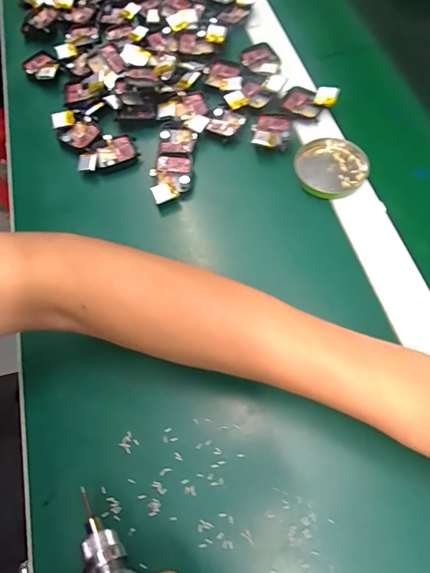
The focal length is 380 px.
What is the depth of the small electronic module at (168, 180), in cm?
35.9
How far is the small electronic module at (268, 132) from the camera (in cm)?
37.2
